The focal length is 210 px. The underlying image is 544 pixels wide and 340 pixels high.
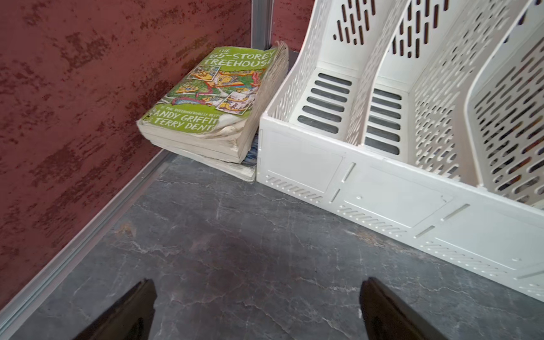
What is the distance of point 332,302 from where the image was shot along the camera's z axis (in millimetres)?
185

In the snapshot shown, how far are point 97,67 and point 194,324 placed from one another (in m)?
0.232

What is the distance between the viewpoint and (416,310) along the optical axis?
0.189m

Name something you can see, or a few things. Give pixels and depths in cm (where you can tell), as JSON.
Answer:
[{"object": "white slotted file organiser", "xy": [417, 163]}, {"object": "green paperback", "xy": [216, 100], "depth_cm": 25.4}]

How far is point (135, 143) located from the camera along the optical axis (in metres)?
0.264

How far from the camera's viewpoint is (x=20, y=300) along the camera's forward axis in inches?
7.57

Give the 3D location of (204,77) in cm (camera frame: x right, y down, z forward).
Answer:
(-9.4, -12.0, 28.8)

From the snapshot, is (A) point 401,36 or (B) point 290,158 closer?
(B) point 290,158

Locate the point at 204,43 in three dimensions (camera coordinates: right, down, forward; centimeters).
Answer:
(-10.5, -18.4, 32.3)

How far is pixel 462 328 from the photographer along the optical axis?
18.5 cm

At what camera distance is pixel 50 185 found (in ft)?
0.619

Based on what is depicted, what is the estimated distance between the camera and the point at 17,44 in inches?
5.43

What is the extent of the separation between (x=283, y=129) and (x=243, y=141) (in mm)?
59

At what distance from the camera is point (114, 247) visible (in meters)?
0.189

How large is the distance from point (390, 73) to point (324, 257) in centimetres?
30.2

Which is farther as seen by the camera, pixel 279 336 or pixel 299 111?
pixel 299 111

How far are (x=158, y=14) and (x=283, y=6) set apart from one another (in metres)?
0.269
